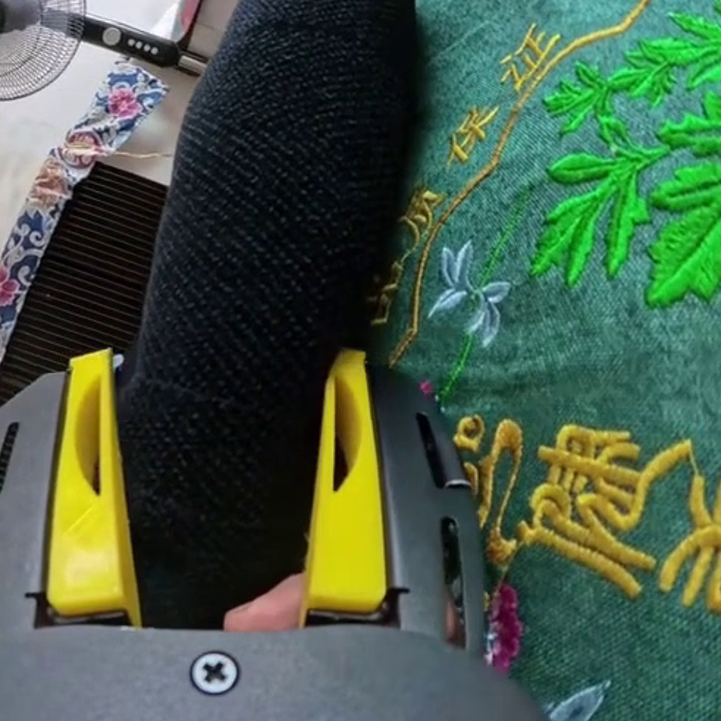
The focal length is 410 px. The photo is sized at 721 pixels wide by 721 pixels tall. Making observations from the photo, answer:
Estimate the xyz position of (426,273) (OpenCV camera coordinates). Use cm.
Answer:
(2.9, -3.6, 17.8)

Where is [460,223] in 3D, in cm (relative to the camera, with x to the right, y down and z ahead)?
(4.3, -5.4, 16.7)

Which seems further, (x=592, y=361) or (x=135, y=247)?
(x=135, y=247)

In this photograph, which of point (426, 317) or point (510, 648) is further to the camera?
point (426, 317)

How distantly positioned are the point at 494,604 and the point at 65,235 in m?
1.274

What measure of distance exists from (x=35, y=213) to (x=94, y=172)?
221 millimetres

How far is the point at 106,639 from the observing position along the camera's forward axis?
0.127ft

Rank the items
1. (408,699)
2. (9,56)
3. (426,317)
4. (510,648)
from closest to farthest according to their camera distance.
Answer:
(408,699), (510,648), (426,317), (9,56)

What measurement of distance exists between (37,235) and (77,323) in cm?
29.2

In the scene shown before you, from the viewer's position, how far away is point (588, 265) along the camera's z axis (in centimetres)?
11.1

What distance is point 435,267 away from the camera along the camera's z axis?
17.4 centimetres

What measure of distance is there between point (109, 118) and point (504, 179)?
1.390 metres

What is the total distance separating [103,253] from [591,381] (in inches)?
48.73

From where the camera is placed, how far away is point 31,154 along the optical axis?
95.8 centimetres

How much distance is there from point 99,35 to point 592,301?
3.940 feet

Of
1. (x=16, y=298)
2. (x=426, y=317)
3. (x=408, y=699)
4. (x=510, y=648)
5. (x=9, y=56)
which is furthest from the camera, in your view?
(x=16, y=298)

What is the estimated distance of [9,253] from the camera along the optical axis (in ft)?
2.776

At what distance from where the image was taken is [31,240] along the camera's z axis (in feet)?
2.873

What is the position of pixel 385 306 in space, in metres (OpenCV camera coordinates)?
(0.012, -0.025, 0.199)

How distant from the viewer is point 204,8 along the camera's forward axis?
3.122 feet

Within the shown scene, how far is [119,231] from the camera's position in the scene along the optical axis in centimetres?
102.8

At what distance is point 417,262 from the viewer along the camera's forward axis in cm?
18.6

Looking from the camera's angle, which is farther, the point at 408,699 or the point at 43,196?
the point at 43,196
